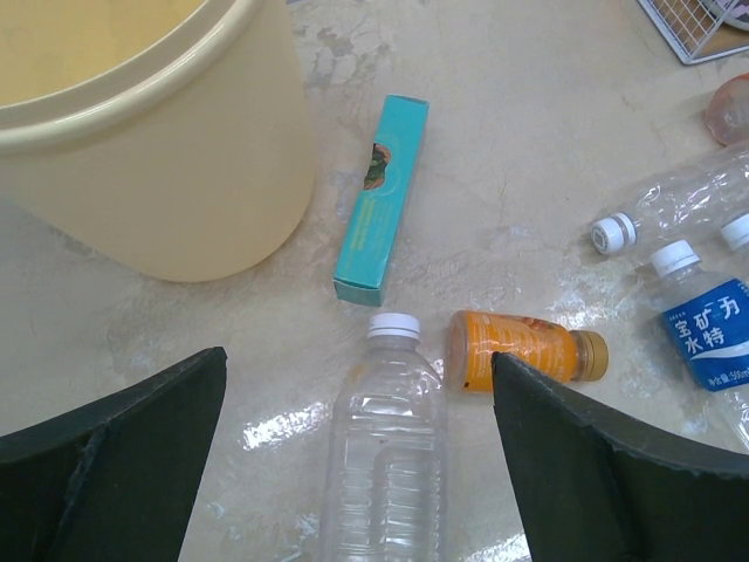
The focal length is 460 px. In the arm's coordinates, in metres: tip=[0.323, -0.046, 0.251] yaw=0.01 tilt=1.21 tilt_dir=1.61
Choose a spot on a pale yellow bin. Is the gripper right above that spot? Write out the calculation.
Pale yellow bin: pixel (176, 176)
Spot straight below the gripper: (381, 410)
Gap right in the image ≈ -0.108 m
Gap up in the image ≈ 0.115 m
Image right, in the arm's axes = (cos(yaw), sin(yaw)) = (cos(0.01), sin(0.01)) = (1.000, 0.010)
Image up, in the arm's axes = (-sin(yaw), cos(yaw)) = (-0.010, 1.000)
Move = gap right × image right + gap up × image up = -0.108 × (1.000, 0.010) + 0.115 × (-0.010, 1.000) = (-0.109, 0.114) m
New position = tip + move = (0.323, -0.046) + (-0.109, 0.114) = (0.214, 0.068) m
Distance to move = √((-0.109)² + 0.114²) = 0.158 m
Lined up (within 0.02 m)? 0.158 ≥ 0.02, so no
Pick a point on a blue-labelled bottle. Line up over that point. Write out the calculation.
Blue-labelled bottle: pixel (702, 334)
Spot straight below the gripper: (381, 410)
Gap right in the image ≈ 0.240 m
Gap up in the image ≈ 0.057 m
Image right, in the arm's axes = (cos(yaw), sin(yaw)) = (cos(0.01), sin(0.01)) = (1.000, 0.010)
Image up, in the arm's axes = (-sin(yaw), cos(yaw)) = (-0.010, 1.000)
Move = gap right × image right + gap up × image up = 0.240 × (1.000, 0.010) + 0.057 × (-0.010, 1.000) = (0.239, 0.059) m
New position = tip + move = (0.323, -0.046) + (0.239, 0.059) = (0.562, 0.013) m
Distance to move = √(0.239² + 0.059²) = 0.246 m
Lined up already (within 0.02 m)? 0.246 ≥ 0.02, so no
